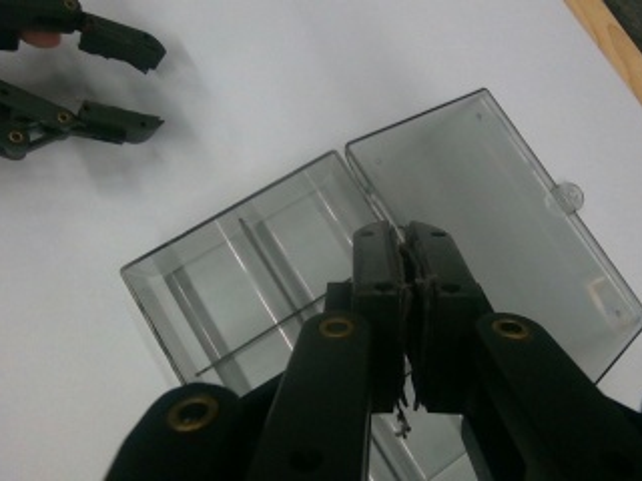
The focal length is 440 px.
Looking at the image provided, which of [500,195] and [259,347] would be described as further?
[500,195]

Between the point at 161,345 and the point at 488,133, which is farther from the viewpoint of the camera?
the point at 488,133

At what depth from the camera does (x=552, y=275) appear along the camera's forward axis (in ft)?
0.872

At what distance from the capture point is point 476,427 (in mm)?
72

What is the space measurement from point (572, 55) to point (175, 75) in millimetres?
274

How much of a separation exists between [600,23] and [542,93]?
91mm

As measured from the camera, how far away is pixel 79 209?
0.267m

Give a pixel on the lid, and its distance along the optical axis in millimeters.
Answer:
(490, 189), 276 millimeters

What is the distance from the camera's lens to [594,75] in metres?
0.293

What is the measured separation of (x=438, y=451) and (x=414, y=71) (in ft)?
0.788

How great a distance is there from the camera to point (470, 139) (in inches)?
11.11

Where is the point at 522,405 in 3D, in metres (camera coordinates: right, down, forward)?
(0.026, 0.021, 0.054)

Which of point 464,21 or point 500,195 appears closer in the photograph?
point 500,195

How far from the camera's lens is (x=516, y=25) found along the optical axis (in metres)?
0.299

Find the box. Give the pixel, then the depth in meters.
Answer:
[221, 291], 0.258 meters

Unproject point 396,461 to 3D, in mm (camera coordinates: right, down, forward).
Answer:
(42, 124, 240)

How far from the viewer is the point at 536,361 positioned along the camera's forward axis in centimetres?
6.2

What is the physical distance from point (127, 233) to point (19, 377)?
95 millimetres

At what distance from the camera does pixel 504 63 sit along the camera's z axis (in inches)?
11.55
